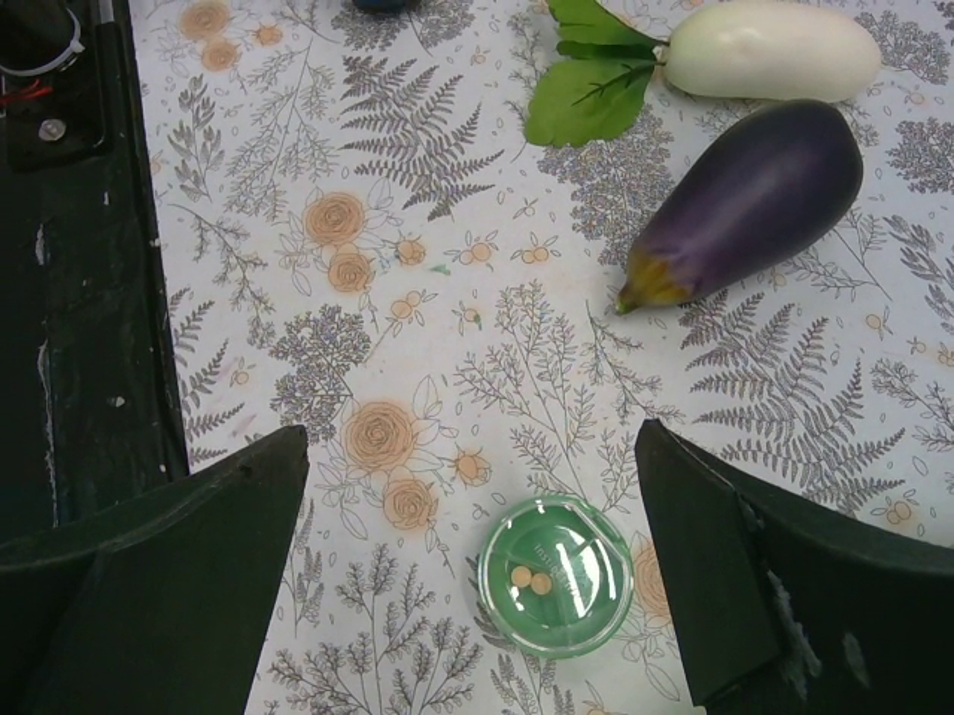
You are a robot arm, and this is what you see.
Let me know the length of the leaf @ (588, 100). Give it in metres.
0.075 meters.
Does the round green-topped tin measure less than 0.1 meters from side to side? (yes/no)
Yes.
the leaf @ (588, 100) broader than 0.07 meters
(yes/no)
No.
